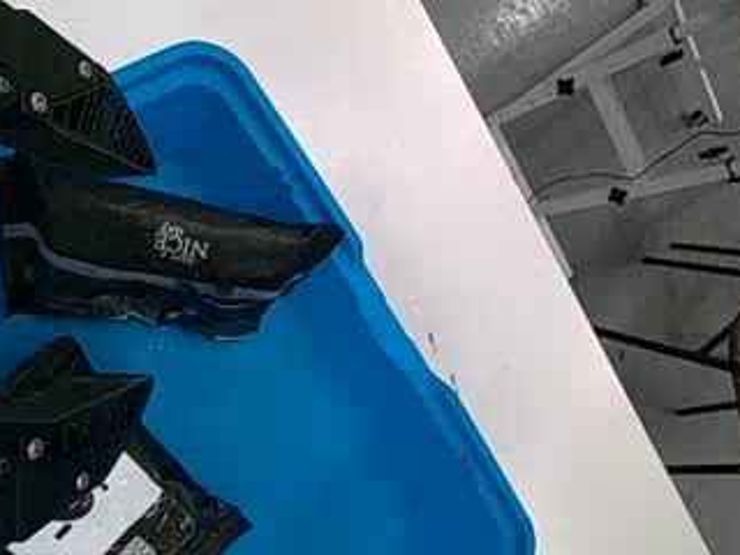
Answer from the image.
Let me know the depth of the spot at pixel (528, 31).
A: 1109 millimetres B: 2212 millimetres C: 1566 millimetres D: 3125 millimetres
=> C
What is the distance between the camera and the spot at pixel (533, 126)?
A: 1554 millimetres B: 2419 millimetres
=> A
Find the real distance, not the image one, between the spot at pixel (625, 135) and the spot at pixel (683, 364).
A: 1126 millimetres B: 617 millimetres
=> A
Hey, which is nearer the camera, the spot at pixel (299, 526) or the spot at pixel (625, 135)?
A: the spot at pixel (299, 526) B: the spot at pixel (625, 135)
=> A
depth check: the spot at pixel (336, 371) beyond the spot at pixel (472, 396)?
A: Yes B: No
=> B
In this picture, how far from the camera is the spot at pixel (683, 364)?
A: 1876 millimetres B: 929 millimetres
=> A
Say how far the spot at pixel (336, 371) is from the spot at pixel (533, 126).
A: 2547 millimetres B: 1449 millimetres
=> B
